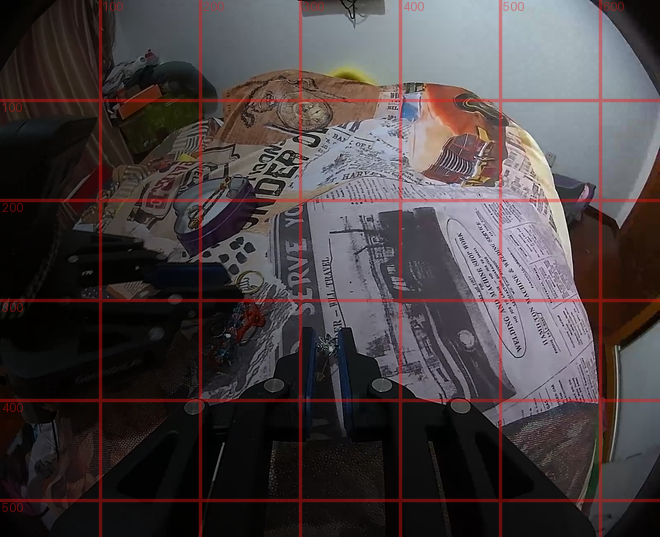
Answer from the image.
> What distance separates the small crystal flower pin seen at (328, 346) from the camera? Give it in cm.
13.2 centimeters
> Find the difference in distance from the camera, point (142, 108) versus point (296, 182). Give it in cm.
67.3 centimeters
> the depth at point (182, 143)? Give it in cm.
86.3 centimeters
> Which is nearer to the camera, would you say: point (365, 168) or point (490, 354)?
point (490, 354)
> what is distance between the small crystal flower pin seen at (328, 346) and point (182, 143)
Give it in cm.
110.9 centimeters
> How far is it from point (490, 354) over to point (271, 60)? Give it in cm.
158.1 centimeters
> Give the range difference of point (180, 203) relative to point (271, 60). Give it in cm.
-77.0 centimeters
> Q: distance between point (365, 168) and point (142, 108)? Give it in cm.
154.3 centimeters
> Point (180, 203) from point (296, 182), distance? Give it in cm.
14.4 centimeters
